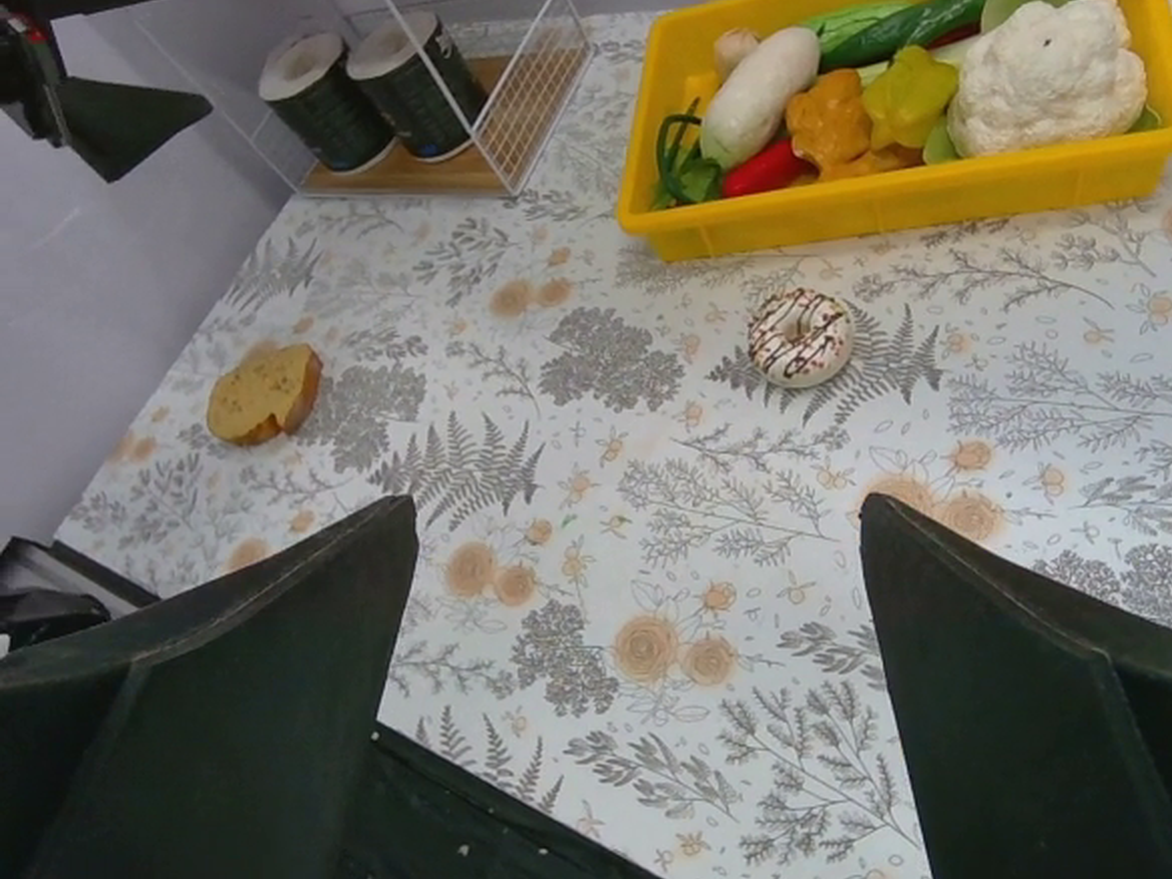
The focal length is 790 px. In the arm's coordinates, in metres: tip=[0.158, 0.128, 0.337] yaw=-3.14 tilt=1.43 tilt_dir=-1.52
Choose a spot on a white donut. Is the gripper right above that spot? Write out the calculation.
White donut: pixel (799, 330)
Spot straight below the gripper: (865, 755)
Error right in the image ~ -0.003 m
Error up in the image ~ 0.259 m
Image right, in the arm's axes = (cos(yaw), sin(yaw)) = (cos(-3.14), sin(-3.14)) = (-1.000, -0.002)
Image up, in the arm's axes = (-sin(yaw), cos(yaw)) = (0.002, -1.000)
Move = error right * image right + error up * image up = -0.003 * (-1.000, -0.002) + 0.259 * (0.002, -1.000) = (0.004, -0.259) m
Goal = tip + move = (0.158, 0.128) + (0.004, -0.259) = (0.162, -0.131) m
Distance to move = sqrt(0.004**2 + (-0.259)**2) = 0.259 m
Lined up (within 0.02 m)? 0.259 >= 0.02, so no
